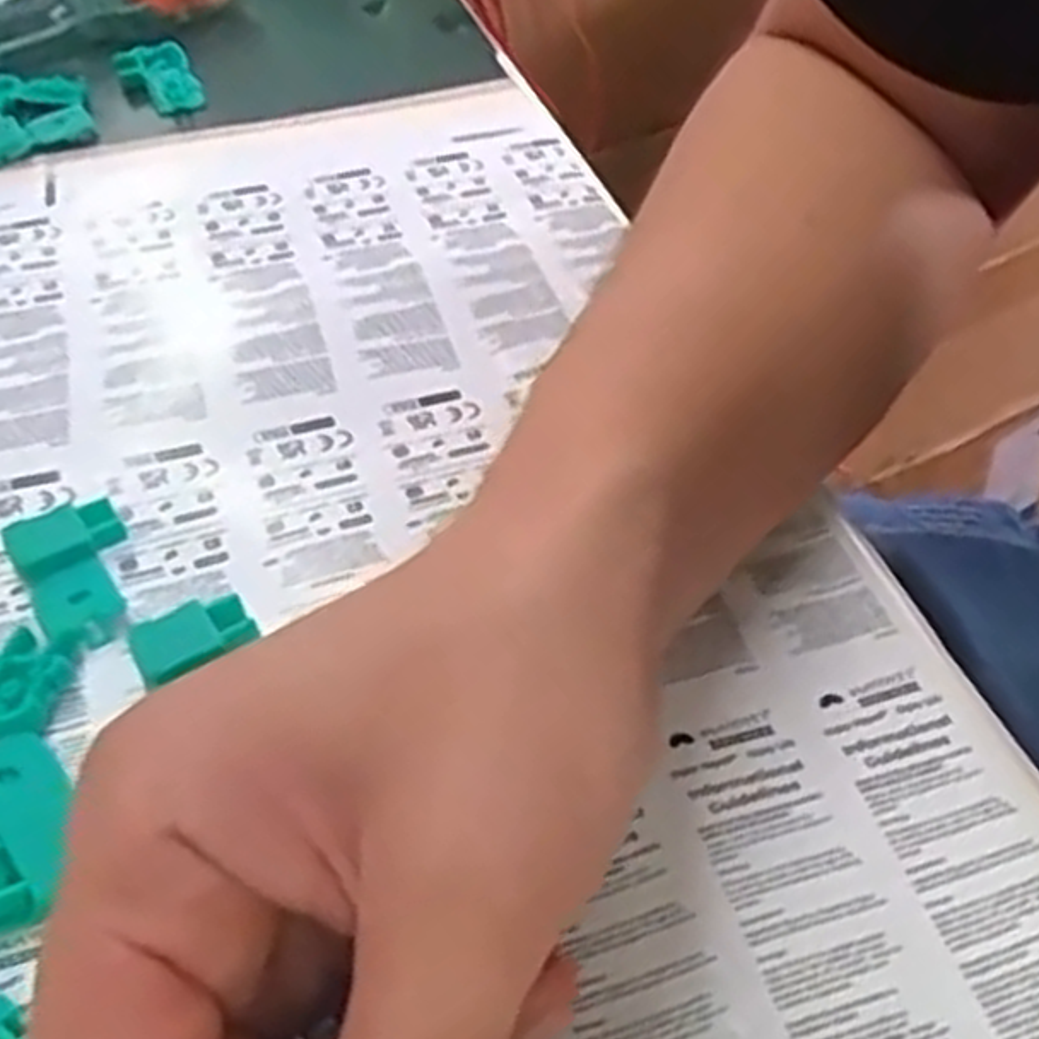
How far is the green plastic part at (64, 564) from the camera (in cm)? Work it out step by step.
Endpoints: (71, 504), (71, 647)
Actual size: about 3.3 cm
Apparent size = 647 - 504 = 143 px
Focal length: about 1260 px
Distance from the camera = focal length * actual size / apparent size = 1260 * 3.3 / 143 = 29.1 cm
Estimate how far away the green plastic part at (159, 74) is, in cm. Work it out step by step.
Endpoints: (144, 43), (178, 119)
Actual size: about 3.2 cm
Apparent size = sqrt((178 - 144)^2 + (119 - 43)^2) = 83 px
Distance from the camera = focal length * actual size / apparent size = 1260 * 3.2 / 83 = 48.6 cm
